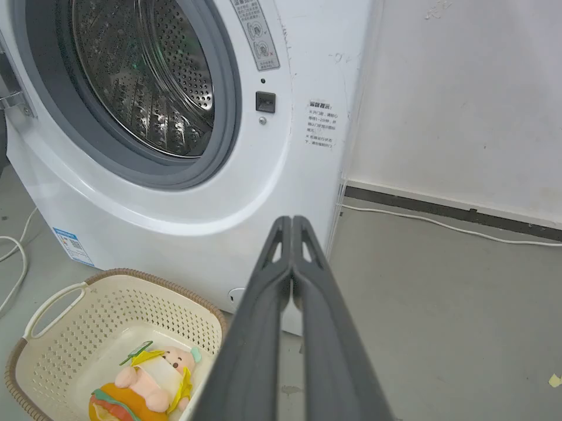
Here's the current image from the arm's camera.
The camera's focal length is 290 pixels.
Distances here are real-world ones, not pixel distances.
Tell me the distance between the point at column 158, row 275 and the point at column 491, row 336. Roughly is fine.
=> Roughly 0.73 meters in a straight line.
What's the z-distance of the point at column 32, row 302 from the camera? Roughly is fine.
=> Roughly 0.65 meters.
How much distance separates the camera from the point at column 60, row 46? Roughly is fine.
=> I'd estimate 0.42 meters.
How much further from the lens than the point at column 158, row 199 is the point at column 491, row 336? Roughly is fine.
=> Estimated 0.13 meters.
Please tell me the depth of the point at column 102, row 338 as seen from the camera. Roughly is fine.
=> Maybe 0.56 meters.
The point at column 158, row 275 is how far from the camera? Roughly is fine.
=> That's 0.60 meters.
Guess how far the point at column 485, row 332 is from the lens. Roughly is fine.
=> Roughly 0.62 meters.
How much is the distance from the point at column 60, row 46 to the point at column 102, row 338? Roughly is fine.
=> Roughly 0.52 meters.
